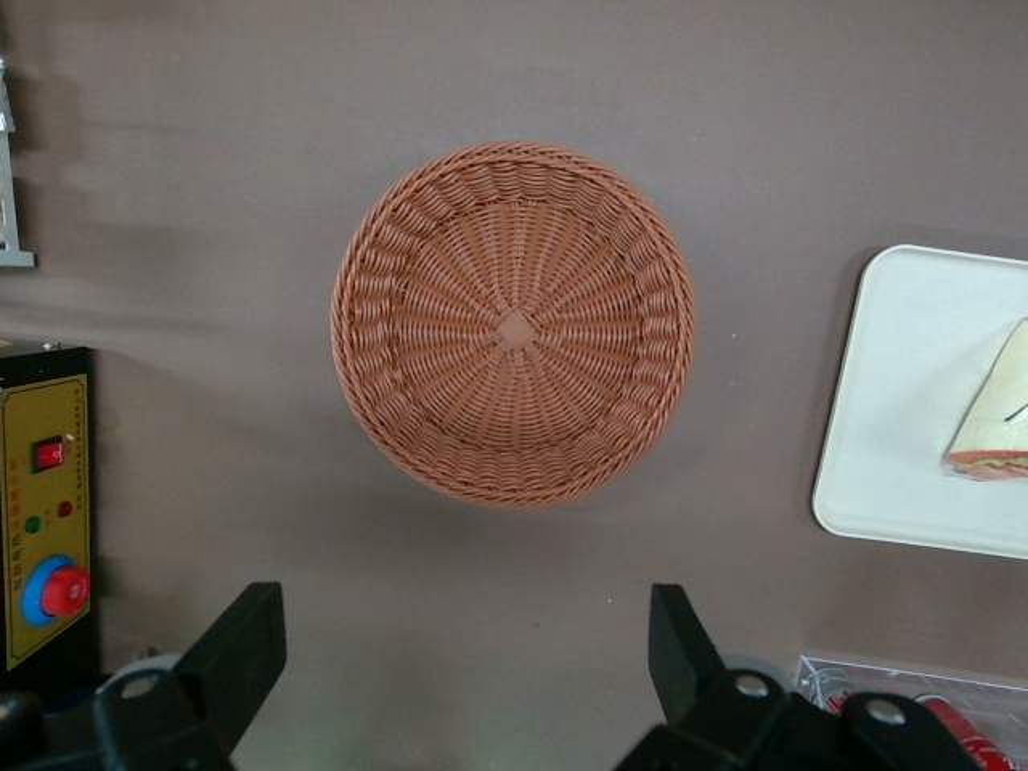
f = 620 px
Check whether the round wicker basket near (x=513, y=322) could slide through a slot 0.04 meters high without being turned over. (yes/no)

No

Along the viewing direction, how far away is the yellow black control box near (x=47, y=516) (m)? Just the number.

0.52

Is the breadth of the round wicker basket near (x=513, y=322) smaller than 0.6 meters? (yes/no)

Yes

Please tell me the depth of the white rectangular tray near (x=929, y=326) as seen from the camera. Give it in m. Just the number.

0.55

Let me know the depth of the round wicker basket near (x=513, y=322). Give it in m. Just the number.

0.54

